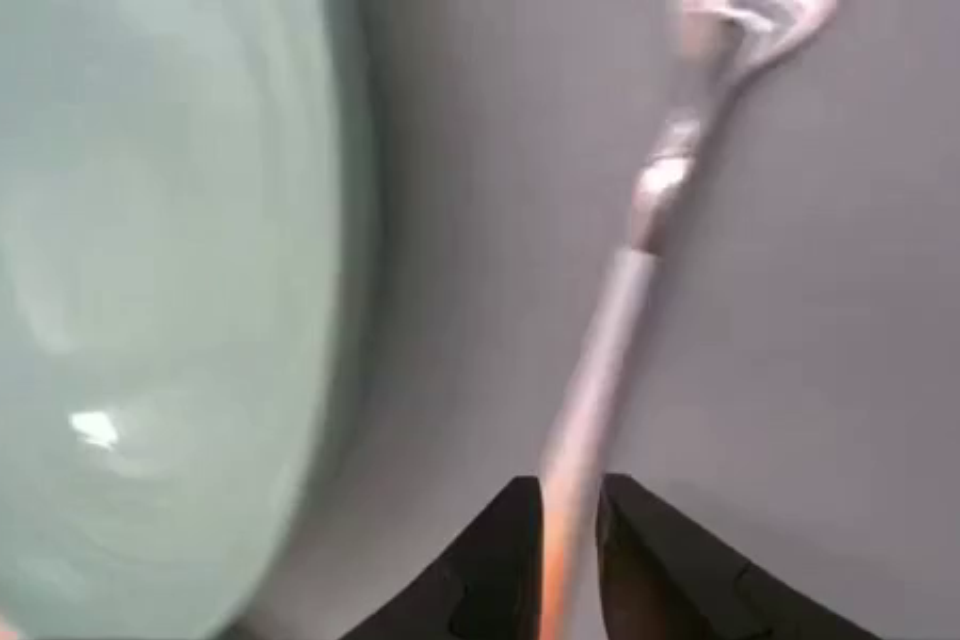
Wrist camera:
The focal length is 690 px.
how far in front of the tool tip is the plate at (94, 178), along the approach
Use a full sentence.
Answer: The axial distance from the jaws to the plate is 0.095 m.
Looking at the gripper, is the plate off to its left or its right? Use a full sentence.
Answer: For alignment with the plate, the direction of travel is left.
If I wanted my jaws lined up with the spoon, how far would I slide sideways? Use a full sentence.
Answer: Taken left-right from the claw, the spoon is located 0.025 m right.
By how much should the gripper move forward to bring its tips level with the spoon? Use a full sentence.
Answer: The along-axis distance from the fingertips to the spoon works out to 0.022 m.
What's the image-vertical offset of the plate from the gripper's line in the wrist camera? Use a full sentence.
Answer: In the gripper's frame, the plate sits relative to its pointing line, up or down, at 0.044 m up.
